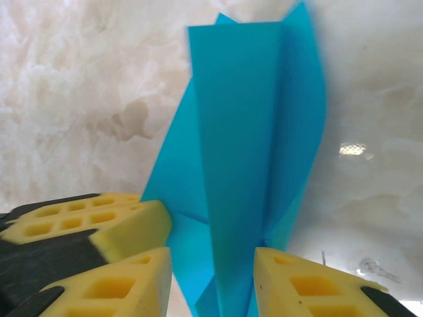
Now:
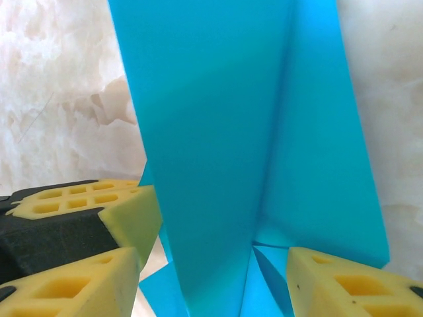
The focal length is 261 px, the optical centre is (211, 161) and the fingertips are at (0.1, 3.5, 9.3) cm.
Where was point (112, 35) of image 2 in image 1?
[130, 63]
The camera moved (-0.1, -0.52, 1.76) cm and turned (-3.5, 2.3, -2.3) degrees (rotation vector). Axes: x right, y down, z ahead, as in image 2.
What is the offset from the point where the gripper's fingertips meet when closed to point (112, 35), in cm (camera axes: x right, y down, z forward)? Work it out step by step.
Same point in image 1: (130, 63)
Lens distortion: small
With the camera's turn undone = (130, 63) rotated by (3.5, -2.3, 2.3) degrees = (121, 39)
Parallax in x = 121 - 112 = 9 px, too small to triangulate
Depth by eye ≈ 15.5 cm
Right of the camera = (x - centre x) * depth / focal length = (112 - 211) * 15.5 / 261 = -5.9 cm
Down from the camera = (y - centre y) * depth / focal length = (35 - 161) * 15.5 / 261 = -7.5 cm
From the fingertips = (right, down, depth) - fingertips = (-5.9, -7.5, 15.5) - (0.1, 3.5, 9.3) = (-6.0, -11.0, 6.2) cm
Between the fingers? no
